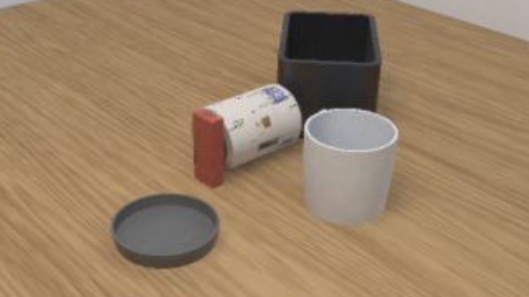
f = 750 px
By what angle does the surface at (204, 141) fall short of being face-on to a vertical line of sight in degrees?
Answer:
90
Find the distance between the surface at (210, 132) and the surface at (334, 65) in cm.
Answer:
18
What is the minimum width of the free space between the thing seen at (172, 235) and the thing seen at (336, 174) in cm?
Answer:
10
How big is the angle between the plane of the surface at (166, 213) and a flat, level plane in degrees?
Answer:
1
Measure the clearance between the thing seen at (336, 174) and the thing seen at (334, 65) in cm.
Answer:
5
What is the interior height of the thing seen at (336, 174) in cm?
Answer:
8
